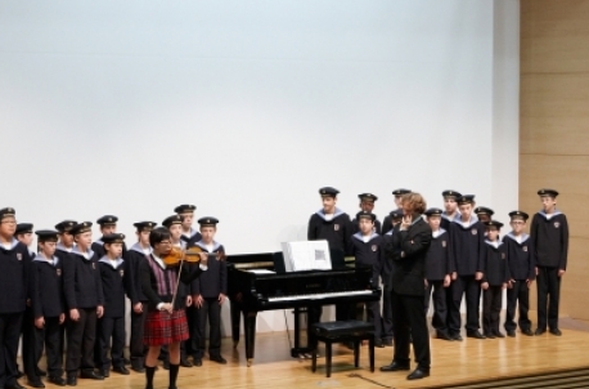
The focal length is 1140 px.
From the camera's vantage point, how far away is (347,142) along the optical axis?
37.1ft

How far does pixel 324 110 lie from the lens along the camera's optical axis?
11189 mm

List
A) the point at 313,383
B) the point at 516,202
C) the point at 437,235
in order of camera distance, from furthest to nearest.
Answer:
1. the point at 516,202
2. the point at 437,235
3. the point at 313,383

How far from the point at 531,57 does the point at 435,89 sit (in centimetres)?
131

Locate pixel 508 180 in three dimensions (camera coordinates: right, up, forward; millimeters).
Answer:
(2323, 147, 12413)

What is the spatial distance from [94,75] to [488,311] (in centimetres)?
423

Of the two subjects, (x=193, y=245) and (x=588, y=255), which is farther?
(x=588, y=255)

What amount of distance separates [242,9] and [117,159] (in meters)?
1.86

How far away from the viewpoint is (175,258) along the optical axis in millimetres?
8310

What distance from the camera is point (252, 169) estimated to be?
35.7 feet

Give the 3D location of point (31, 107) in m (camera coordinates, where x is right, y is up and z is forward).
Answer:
(-2.27, 0.75, 9.87)

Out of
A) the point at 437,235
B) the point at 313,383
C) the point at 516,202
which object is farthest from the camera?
the point at 516,202

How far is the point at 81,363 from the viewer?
9.15 m

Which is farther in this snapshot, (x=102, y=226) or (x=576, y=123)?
(x=576, y=123)

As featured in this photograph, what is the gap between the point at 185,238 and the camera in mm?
9738

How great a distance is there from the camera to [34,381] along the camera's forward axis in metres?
8.80

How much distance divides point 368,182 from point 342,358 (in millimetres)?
2254

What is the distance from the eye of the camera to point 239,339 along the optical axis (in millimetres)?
10739

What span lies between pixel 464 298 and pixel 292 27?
327 centimetres

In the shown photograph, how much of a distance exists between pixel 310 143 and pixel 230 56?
118 centimetres

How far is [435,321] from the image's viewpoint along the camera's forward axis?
34.9 feet

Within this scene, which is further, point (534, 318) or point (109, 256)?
point (534, 318)

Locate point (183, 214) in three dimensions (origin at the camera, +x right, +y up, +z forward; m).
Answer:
(-0.95, -0.17, 9.74)
